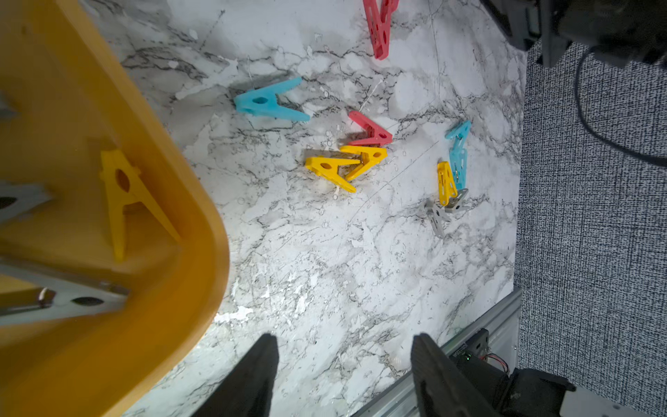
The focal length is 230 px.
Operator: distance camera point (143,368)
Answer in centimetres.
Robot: 9.7 cm
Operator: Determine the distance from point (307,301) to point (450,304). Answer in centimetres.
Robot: 26.2 cm
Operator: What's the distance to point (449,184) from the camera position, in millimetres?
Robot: 320 mm
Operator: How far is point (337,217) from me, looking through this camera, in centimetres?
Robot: 22.1 cm
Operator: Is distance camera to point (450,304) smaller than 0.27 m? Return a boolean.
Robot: false
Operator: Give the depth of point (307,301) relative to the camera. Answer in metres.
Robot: 0.209 m
